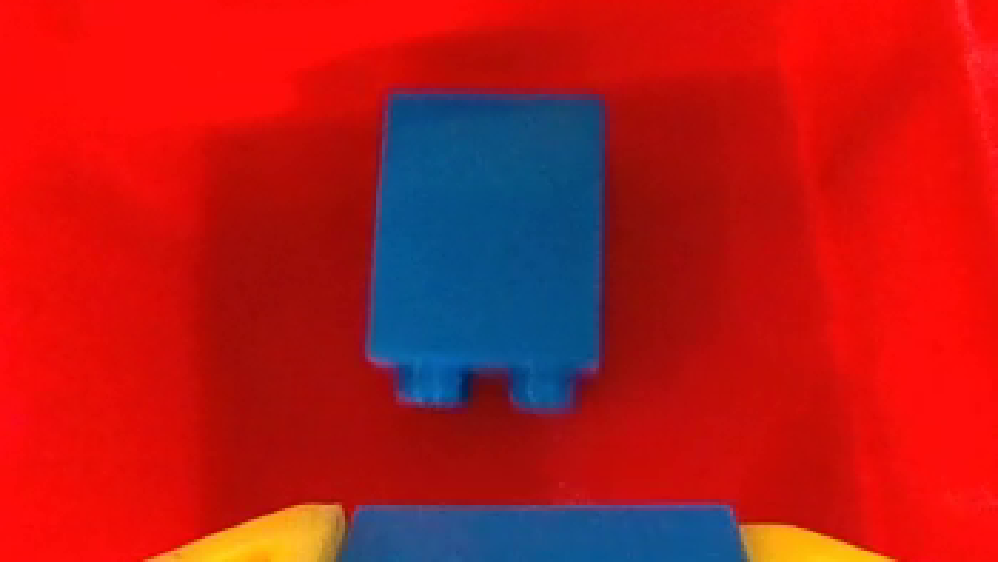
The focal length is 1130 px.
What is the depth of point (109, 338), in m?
0.14
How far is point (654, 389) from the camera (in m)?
0.18
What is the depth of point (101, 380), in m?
0.14
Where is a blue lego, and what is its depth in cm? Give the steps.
Pixel: (489, 255)
Edges: (483, 368), (491, 94)
Size in the image = sqrt((491 - 483)^2 + (368 - 94)^2) = 274 px
Actual size ≈ 3.8 cm
Depth = focal length * actual size / size in the image = 1130 * 3.8 / 274 = 15.7 cm
